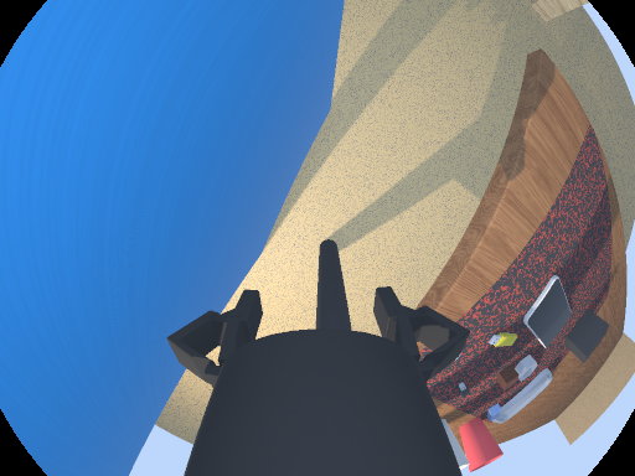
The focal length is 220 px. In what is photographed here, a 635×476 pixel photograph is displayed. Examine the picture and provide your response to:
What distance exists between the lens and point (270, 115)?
0.270 m

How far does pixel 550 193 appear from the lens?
138 mm

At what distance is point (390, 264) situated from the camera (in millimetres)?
1126

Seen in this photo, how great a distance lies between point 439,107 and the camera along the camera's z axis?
34.44 inches

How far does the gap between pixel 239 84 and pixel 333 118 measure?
886mm

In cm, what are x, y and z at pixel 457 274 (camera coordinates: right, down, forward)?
(12.4, 3.2, 17.1)

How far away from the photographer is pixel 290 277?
1.159 m

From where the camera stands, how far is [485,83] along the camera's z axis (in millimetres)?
799

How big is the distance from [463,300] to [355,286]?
40.06 inches

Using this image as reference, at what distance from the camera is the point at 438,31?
2.380 ft

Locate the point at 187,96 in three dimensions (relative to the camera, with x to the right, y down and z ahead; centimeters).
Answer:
(-8.0, -8.8, 10.3)

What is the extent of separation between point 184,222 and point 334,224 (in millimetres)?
911

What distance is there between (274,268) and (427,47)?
145.2 centimetres

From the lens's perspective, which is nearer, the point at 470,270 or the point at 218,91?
the point at 218,91

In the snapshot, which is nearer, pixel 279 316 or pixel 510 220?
pixel 510 220

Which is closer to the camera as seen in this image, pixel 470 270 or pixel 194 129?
pixel 194 129

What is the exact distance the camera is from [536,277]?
165 millimetres
